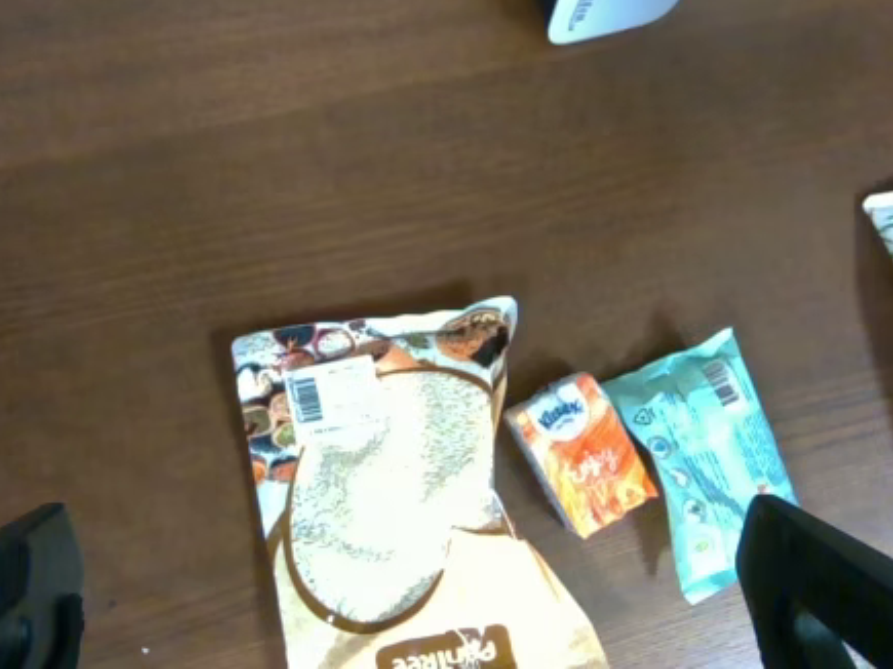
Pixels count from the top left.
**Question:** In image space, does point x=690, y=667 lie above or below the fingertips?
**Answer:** Point x=690, y=667 appears below the fingertips in the photo.

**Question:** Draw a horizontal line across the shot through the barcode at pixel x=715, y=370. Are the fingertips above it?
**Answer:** No.

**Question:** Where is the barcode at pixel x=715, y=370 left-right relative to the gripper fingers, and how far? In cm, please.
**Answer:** Looks like 16.5 cm right.

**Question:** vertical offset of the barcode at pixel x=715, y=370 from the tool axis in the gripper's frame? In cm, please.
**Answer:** It's 12.1 cm down in the gripper's frame.

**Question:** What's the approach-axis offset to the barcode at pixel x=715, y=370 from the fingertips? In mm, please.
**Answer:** 238 mm from the fingertips.

